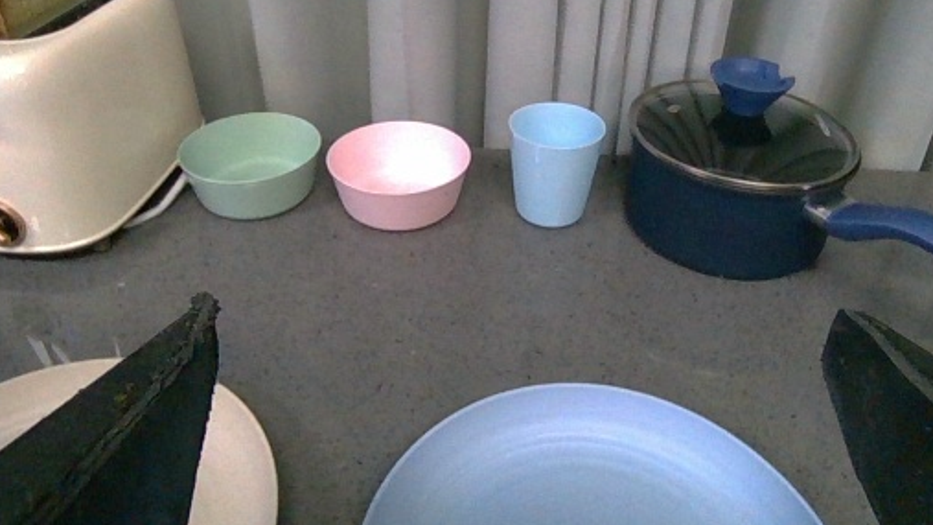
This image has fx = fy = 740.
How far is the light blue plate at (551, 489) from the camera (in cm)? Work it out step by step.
Real span ≈ 20.7 cm
Opposite edges: (378, 491), (797, 491)
Span in pixels = 797 − 378 = 419 px
Distance from the camera = focal length × real span ÷ span in pixels = 740 × 20.7 ÷ 419 = 36.6 cm
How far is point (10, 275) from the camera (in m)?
0.533
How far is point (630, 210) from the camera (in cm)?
59.1
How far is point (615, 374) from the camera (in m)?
0.459
